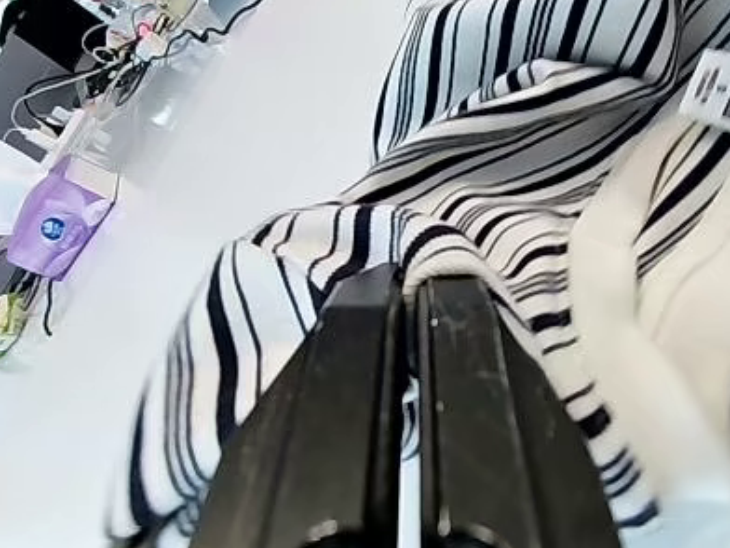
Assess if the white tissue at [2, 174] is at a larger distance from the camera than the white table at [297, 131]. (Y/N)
Y
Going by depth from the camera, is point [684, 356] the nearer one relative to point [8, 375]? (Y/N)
Y
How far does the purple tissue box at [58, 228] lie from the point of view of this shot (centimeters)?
69.2
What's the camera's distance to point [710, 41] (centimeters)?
12.2
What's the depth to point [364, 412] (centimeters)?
6.4
